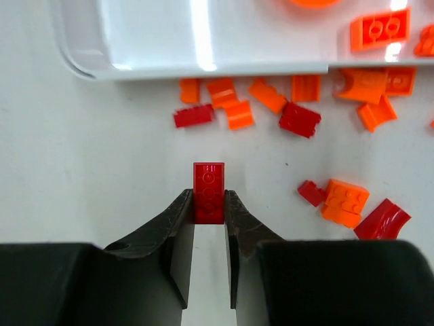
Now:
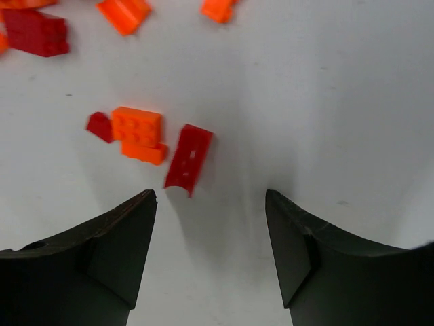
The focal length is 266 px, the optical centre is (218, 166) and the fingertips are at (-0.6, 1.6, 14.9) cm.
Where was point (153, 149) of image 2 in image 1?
[355, 214]
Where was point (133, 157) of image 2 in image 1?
[328, 218]
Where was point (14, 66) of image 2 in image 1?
[245, 136]
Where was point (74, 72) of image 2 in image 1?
[301, 149]
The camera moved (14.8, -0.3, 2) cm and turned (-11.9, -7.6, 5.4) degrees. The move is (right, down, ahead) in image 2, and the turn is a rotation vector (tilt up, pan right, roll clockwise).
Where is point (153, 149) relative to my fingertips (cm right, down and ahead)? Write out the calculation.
Match in image 1: (355, 214)
Lens distortion: small
With the camera's turn undone = (355, 214) rotated by (11.9, 7.6, -5.4) degrees = (403, 144)
Shift in x = 403 - 153 = 250 px
Pixels from centre = 403 - 218 = 185 px
Depth = (focal length × move right - pixels from centre × move ahead) / shift = (266 × 14.8 - 185 × 2) / 250 = (3936.8 - 370) / 250 = 3566.8 / 250 = 14.3 cm
Right of the camera = (x - centre x) × depth / focal length = (153 - 218) × 14.3 / 266 = -3.5 cm
Down from the camera = (y - centre y) × depth / focal length = (149 - 166) × 14.3 / 266 = -0.9 cm
Offset = (right, down, depth) - fingertips = (-3.5, -0.9, 14.3) - (-0.6, 1.6, 14.9) = (-2.9, -2.5, -0.6) cm
Between the fingers? no
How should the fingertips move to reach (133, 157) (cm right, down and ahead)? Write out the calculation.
Match in image 1: (328, 218)
Lens distortion: small
With the camera's turn undone = (328, 218) rotated by (11.9, 7.6, -5.4) degrees = (372, 151)
Shift in x = 372 - 133 = 239 px
Pixels from centre = 372 - 218 = 154 px
Depth = (focal length × move right - pixels from centre × move ahead) / shift = (266 × 14.8 - 154 × 2) / 239 = (3936.8 - 308) / 239 = 3628.8 / 239 = 15.2 cm
Right of the camera = (x - centre x) × depth / focal length = (133 - 218) × 15.2 / 266 = -4.9 cm
Down from the camera = (y - centre y) × depth / focal length = (157 - 166) × 15.2 / 266 = -0.5 cm
Offset = (right, down, depth) - fingertips = (-4.9, -0.5, 15.2) - (-0.6, 1.6, 14.9) = (-4.3, -2.1, 0.3) cm
Between the fingers? no
